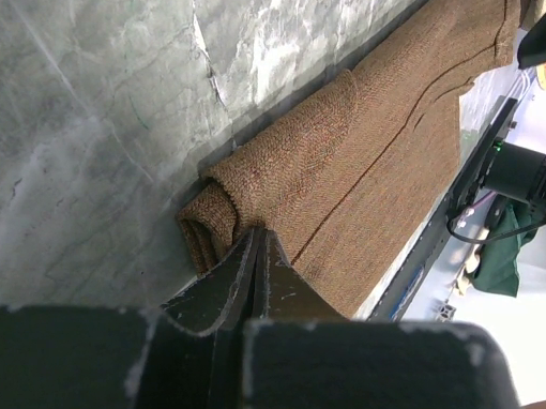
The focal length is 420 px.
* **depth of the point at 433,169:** 28.4 cm
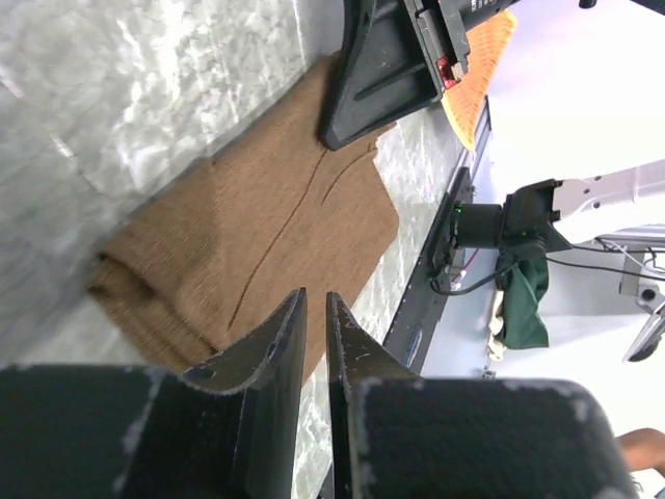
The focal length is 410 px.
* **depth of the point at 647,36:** 56.1 cm
